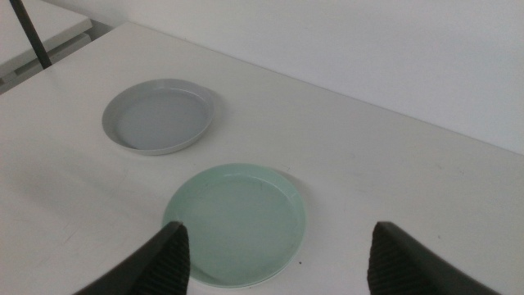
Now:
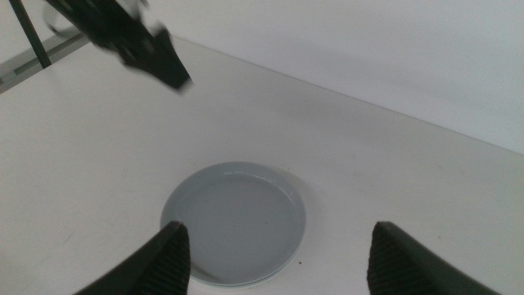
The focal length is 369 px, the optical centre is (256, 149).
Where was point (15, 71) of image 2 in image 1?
[15, 72]
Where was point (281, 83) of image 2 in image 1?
[281, 83]
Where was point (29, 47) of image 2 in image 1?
[29, 48]
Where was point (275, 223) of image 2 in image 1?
[275, 223]
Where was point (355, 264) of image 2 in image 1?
[355, 264]
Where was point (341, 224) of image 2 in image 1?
[341, 224]
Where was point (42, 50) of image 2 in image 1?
[43, 51]
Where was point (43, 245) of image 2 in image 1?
[44, 245]
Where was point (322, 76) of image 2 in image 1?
[322, 76]
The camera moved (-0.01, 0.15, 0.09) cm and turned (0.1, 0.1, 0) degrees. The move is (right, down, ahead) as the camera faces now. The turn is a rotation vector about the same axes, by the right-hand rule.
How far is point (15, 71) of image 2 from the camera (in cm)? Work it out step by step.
Same point in image 1: (15, 72)
Lens distortion: small
With the camera's turn undone = (15, 72) rotated by (-0.1, -0.1, 0) degrees = (14, 73)
Disparity in y = 73 - 71 = 2 px, too small to triangulate
Depth ≈ 78.2 cm
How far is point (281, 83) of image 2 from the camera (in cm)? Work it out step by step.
Same point in image 1: (281, 83)
Lens distortion: small
With the camera's turn undone = (281, 83) rotated by (-0.1, -0.1, 0) degrees = (280, 84)
Disparity in x = 280 - 281 = -1 px, too small to triangulate
Depth ≈ 70.6 cm
